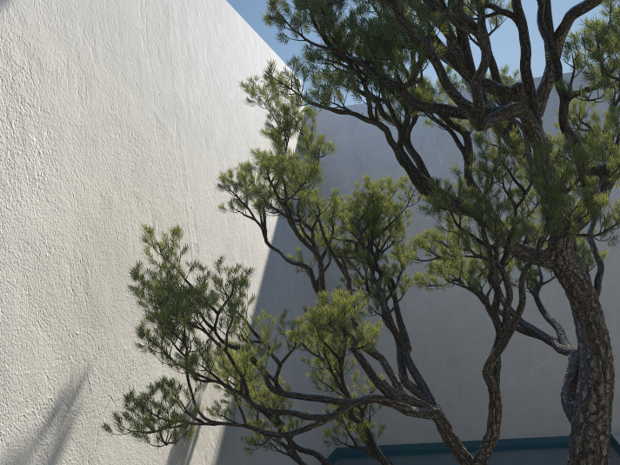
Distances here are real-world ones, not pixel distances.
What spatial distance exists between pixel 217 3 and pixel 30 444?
9.75 ft

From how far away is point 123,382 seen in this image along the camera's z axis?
9.14 feet

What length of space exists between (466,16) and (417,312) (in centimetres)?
416

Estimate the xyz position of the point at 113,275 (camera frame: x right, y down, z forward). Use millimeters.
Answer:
(-721, 161, 2831)

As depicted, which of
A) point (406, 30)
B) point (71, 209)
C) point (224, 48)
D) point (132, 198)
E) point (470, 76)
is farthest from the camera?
point (224, 48)

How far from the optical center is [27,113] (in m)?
2.44

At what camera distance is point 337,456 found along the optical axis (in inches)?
238

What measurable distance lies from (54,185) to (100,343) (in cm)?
56

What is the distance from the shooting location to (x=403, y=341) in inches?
136

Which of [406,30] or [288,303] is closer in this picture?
[406,30]

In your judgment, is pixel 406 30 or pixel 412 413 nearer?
pixel 406 30

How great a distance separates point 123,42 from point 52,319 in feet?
4.26

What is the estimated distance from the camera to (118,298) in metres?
2.85

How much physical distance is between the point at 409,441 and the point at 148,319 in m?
4.08

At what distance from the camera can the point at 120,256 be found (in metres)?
2.91

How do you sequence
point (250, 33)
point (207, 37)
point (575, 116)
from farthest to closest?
point (250, 33) → point (207, 37) → point (575, 116)

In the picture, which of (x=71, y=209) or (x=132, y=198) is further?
(x=132, y=198)

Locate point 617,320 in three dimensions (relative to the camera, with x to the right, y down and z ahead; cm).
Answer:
(233, 66, 575)

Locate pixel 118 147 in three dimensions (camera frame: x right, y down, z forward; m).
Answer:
(-0.73, -0.32, 3.02)

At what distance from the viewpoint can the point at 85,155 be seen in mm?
2759

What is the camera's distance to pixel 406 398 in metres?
3.10

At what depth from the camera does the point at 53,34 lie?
8.74ft

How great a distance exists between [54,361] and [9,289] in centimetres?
29
